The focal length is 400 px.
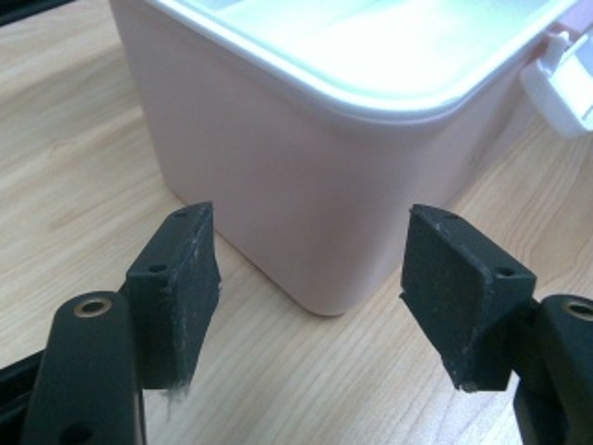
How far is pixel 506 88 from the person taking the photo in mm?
149

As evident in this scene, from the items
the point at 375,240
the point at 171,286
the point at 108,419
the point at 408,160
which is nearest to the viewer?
the point at 108,419

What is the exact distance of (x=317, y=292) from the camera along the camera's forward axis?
0.19 meters

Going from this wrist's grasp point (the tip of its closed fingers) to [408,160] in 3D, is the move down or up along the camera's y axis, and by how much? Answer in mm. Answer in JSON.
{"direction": "up", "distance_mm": 26}

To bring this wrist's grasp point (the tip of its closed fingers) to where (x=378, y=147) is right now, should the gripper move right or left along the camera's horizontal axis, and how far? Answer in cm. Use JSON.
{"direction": "right", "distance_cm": 2.0}

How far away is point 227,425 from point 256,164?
0.11m

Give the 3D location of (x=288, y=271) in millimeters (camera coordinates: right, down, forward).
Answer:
(-4, 24, 194)

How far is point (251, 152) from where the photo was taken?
0.15 metres

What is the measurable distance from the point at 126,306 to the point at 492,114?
15.1 cm

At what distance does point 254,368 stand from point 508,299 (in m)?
0.14

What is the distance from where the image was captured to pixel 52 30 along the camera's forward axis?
1.192 feet

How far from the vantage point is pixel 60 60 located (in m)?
0.34

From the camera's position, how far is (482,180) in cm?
27.6

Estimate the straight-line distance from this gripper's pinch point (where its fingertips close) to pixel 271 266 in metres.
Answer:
0.09

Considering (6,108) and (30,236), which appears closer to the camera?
(30,236)

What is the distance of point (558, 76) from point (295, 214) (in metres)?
0.11

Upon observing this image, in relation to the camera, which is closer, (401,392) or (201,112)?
(201,112)

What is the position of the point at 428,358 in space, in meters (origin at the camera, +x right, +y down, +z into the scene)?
(0.064, 0.066, 0.198)

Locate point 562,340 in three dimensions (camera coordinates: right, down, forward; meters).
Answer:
(0.041, 0.018, 0.064)

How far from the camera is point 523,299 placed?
7.7cm

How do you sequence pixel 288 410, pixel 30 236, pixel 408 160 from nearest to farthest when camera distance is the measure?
pixel 408 160
pixel 288 410
pixel 30 236

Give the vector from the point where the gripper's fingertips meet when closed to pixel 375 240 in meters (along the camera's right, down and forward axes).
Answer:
(0.027, -0.001, 0.041)

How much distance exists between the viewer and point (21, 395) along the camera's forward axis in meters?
0.06

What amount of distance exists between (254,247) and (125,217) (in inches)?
3.52

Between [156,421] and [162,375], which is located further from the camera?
[156,421]

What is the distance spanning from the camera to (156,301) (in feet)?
0.24

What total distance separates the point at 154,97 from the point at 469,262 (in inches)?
6.34
